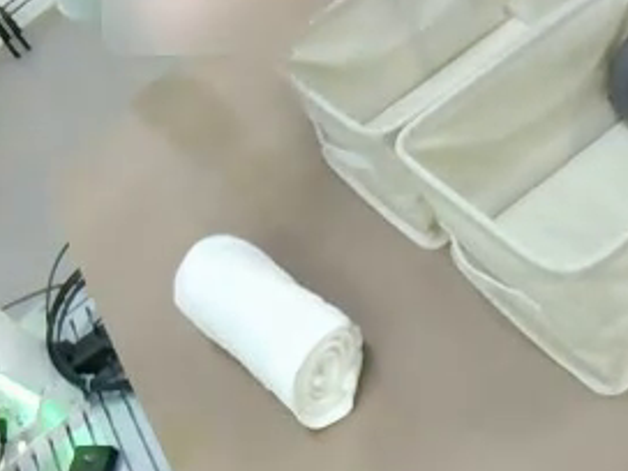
**Question:** I'd like the distance from the camera to the spot at pixel (617, 315). Roughly is fine. Tell me briefly.
**Answer:** It's roughly 0.51 meters from the lens.

**Question:** Tell me: the spot at pixel (26, 317) or the spot at pixel (211, 190), which is nearer the camera? Tell me briefly.
**Answer:** The spot at pixel (211, 190), by the look of it.

**Question:** In terms of depth, which comes first from the camera: the spot at pixel (391, 391) or the spot at pixel (26, 40)? Tell me briefly.
**Answer:** That would be the spot at pixel (391, 391).

**Question:** How much distance separates the camera from the spot at pixel (188, 354)? Roughly is fine. Tell me briefly.
**Answer:** Somewhere near 0.79 meters.

**Question:** How far into the scene is the spot at pixel (379, 116), counting from the camera? Roughly is fine. Tell me briefly.
**Answer:** Looks like 0.89 meters.

**Question:** I'm wondering how far the spot at pixel (188, 354) is from the spot at pixel (211, 190). Roughly is fine. Tell me briefly.
**Answer:** Around 0.23 meters, point to point.

**Question:** Distance from the spot at pixel (617, 315) to the spot at pixel (379, 116)? Roughly is fine. Tell me briefly.
**Answer:** They're about 0.43 meters apart.

